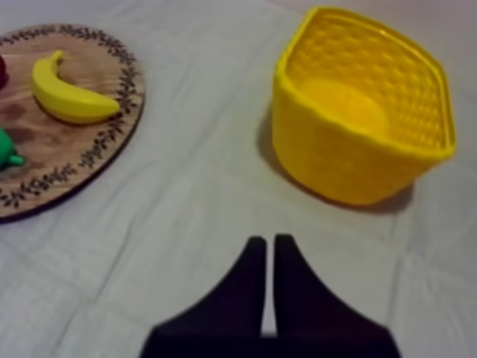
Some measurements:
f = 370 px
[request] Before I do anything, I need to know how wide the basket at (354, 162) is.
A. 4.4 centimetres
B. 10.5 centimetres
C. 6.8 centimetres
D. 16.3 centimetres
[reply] D
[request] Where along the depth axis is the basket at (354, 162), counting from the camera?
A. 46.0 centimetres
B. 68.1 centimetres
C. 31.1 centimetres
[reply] C
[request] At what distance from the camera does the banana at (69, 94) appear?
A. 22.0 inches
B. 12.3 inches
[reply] B
